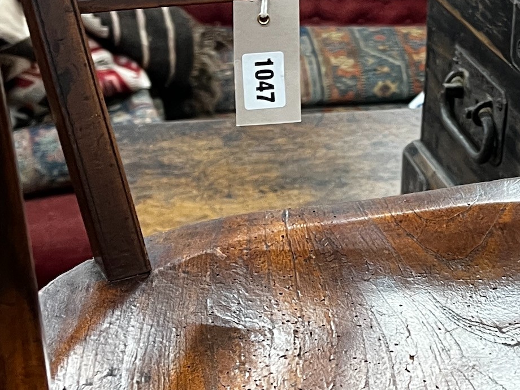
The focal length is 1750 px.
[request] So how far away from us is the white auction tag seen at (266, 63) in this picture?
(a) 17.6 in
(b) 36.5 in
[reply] b
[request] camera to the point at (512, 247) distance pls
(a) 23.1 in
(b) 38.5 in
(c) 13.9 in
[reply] b
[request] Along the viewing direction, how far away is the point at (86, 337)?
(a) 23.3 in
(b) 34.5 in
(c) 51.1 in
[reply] b
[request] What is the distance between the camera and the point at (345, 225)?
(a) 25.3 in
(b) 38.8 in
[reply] b
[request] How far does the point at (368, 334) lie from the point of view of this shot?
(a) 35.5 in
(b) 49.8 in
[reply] a
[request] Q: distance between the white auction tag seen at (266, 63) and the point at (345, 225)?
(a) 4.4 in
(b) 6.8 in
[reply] a
